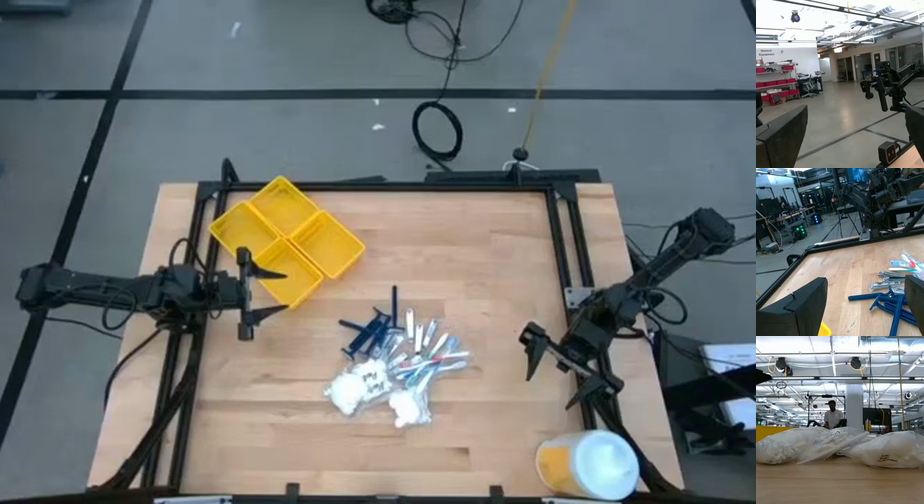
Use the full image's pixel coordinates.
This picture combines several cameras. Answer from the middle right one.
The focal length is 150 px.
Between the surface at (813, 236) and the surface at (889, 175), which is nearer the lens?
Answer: surface at (889, 175)
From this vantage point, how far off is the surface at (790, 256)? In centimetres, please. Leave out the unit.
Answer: 73.5
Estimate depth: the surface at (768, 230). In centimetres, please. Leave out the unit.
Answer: 439.1
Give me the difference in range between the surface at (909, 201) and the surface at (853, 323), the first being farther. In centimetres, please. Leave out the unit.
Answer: 78.3
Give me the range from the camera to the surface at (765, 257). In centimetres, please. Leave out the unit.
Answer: 403.7
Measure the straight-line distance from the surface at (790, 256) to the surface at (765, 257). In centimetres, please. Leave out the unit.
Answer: 370.8
